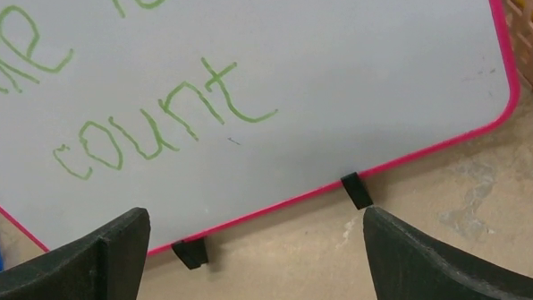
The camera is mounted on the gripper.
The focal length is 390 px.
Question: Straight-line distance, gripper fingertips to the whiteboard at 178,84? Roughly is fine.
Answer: ~148mm.

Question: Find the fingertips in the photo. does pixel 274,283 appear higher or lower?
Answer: Lower.

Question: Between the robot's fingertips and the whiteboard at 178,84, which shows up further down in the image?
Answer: The robot's fingertips.

